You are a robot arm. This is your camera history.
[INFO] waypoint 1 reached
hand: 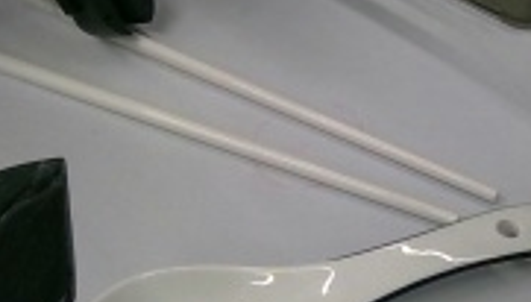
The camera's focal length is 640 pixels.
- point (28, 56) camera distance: 29 cm.
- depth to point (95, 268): 20 cm.
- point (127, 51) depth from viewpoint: 28 cm.
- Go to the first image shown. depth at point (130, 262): 20 cm.
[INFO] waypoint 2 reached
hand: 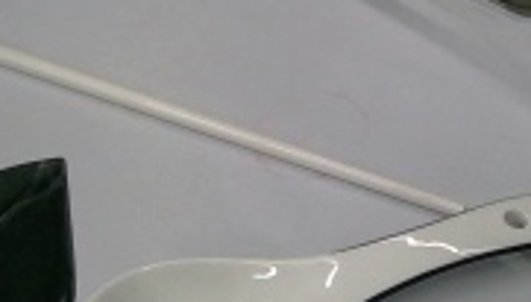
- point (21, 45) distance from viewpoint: 29 cm.
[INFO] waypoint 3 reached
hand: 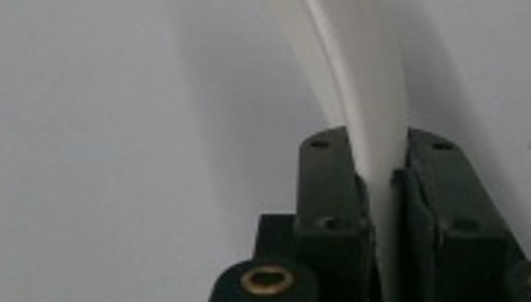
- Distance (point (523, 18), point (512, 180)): 4 cm.
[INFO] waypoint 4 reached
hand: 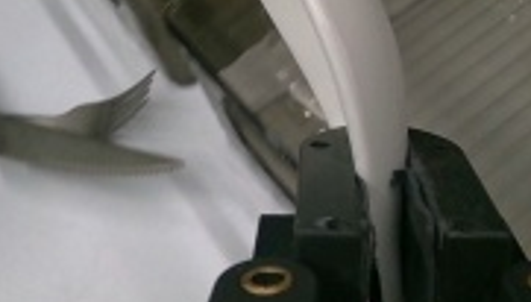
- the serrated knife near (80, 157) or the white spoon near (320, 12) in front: The white spoon.
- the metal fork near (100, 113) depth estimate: 31 cm.
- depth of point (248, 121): 19 cm.
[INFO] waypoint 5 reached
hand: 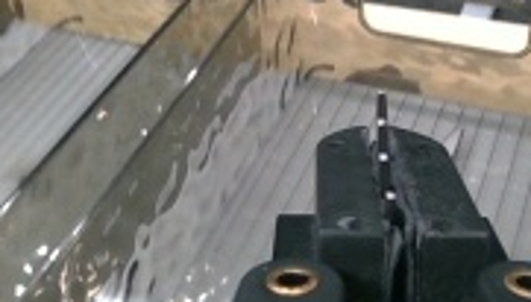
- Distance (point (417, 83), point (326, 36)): 5 cm.
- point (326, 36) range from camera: 34 cm.
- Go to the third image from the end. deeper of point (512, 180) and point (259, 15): Point (259, 15).
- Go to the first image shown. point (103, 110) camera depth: 25 cm.
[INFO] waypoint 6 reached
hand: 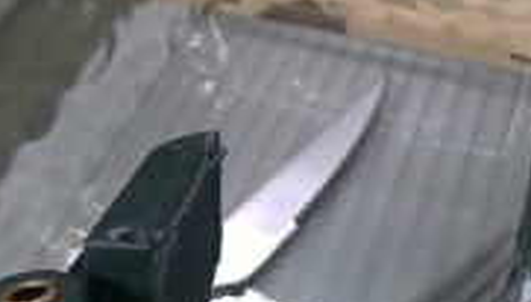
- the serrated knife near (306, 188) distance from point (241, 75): 7 cm.
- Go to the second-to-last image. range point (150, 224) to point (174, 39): 9 cm.
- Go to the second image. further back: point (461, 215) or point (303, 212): Point (303, 212).
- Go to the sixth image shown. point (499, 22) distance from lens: 24 cm.
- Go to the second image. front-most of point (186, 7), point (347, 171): Point (347, 171).
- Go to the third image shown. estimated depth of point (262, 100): 13 cm.
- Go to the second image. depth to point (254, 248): 19 cm.
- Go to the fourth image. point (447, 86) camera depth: 27 cm.
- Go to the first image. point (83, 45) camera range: 28 cm.
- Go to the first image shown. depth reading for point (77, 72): 27 cm.
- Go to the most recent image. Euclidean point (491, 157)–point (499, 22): 5 cm.
